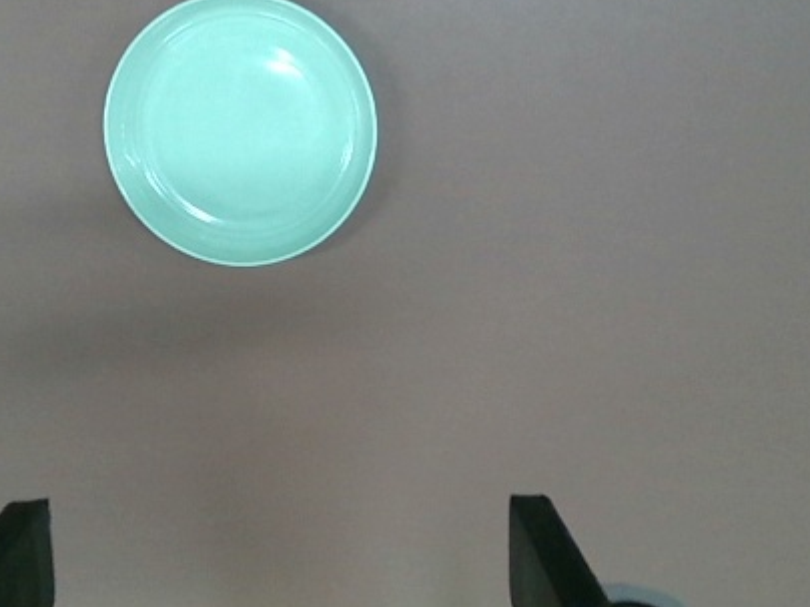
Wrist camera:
Going by the hand-eye camera, the hand must shift toward the green plate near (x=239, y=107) up.
To grasp the green plate, the jaws have to slide left.
Ignoring sideways offset, the green plate is ahead of the fingertips along the approach axis by 0.428 m.
